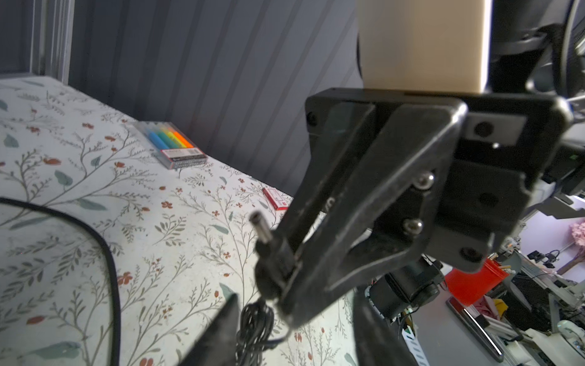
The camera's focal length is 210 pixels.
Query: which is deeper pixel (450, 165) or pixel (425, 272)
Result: Pixel (425, 272)
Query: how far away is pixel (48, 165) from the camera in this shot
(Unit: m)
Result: 0.287 m
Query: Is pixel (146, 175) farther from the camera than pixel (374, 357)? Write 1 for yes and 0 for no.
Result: 1
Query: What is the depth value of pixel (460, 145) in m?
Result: 0.088 m
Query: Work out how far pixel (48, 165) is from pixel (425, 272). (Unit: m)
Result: 0.577 m
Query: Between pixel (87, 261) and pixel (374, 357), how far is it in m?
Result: 0.297 m
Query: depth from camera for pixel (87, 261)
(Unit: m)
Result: 0.229 m
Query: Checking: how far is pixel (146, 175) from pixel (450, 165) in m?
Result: 0.427 m
